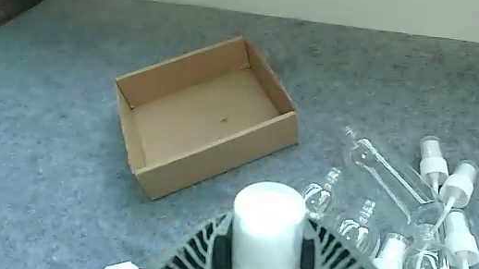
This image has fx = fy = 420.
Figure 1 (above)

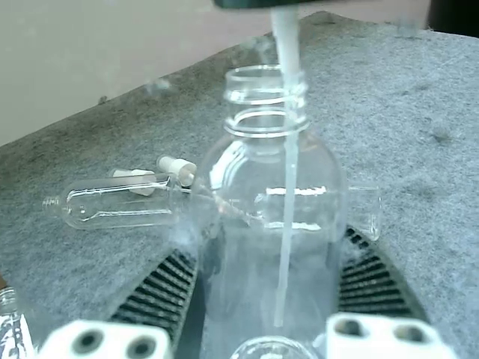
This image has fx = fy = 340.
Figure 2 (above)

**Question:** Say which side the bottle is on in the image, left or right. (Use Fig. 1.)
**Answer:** right

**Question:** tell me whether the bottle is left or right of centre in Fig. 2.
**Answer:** left

